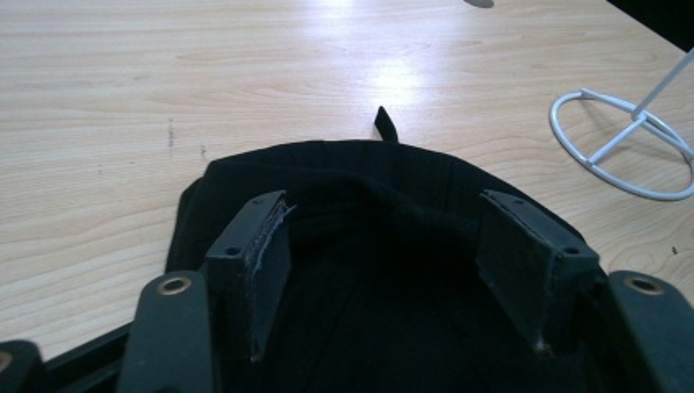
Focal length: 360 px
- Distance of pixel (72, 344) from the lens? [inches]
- It's roughly 6.3 inches from the lens.
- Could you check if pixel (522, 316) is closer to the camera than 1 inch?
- no
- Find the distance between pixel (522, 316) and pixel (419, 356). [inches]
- About 4.0 inches, straight-line.
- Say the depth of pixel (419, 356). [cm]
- Close to 17.1 centimeters.
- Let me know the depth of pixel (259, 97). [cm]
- Depth: 28.3 centimeters.
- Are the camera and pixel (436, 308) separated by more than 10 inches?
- no
